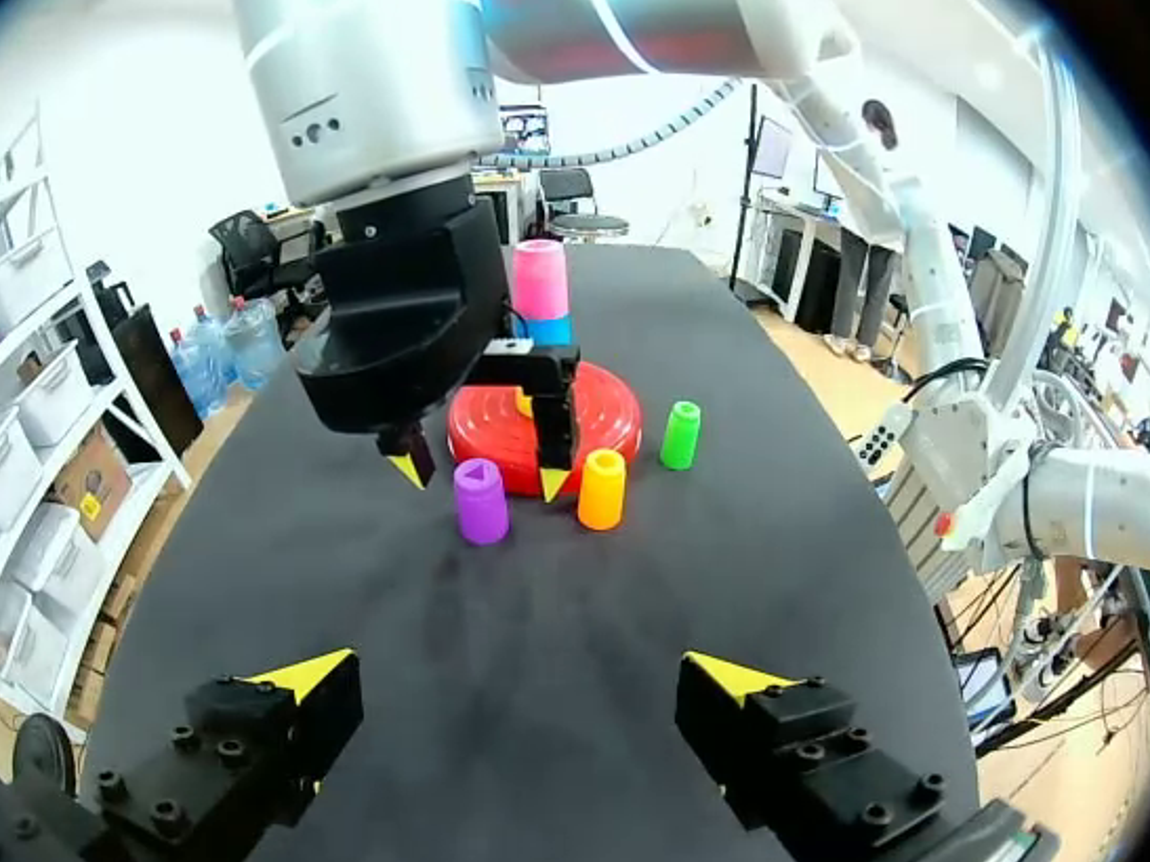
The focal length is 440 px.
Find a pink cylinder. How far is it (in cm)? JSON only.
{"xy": [541, 297], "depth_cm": 29.6}
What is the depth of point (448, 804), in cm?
19.3
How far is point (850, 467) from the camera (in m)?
0.34
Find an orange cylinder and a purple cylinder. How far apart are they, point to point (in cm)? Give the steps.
Orange cylinder: pixel (606, 467), depth ~ 29.6 cm
Purple cylinder: pixel (480, 488), depth ~ 28.0 cm
Offset across the image ~ 8.5 cm
Depth offset = 29.6 - 28.0 = 1.6 cm
Straight-line distance = sqrt(offset across the image**2 + depth offset**2) = sqrt(8.5**2 + 1.6**2) = 8.6 cm
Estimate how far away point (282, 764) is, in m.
0.06
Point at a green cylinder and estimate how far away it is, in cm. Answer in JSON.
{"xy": [686, 415], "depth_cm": 31.9}
